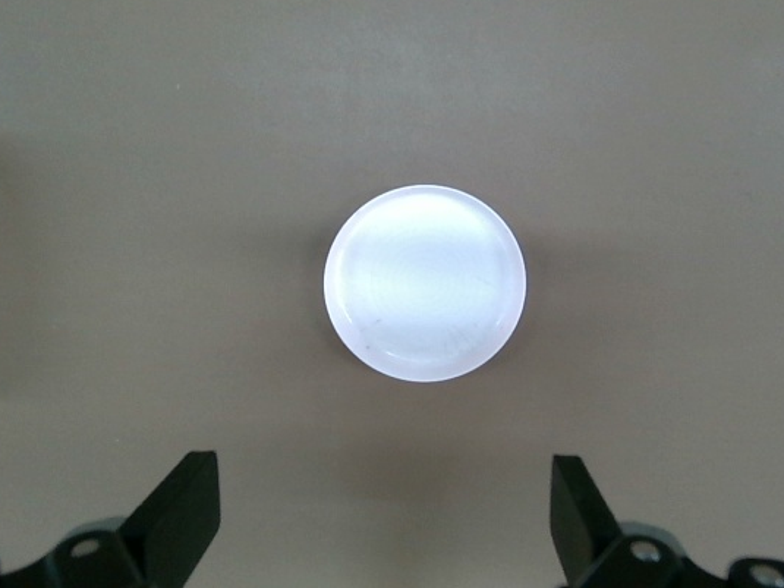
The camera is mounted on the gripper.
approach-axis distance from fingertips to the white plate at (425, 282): 36.9 centimeters
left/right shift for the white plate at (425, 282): 1.3 centimeters to the right
